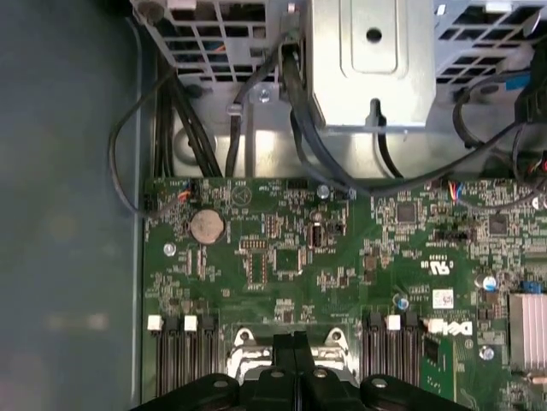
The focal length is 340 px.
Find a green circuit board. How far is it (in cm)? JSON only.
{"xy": [287, 259], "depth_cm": 20.9}
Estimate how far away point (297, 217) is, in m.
0.210
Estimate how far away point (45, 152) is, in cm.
12.1
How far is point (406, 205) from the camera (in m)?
0.210
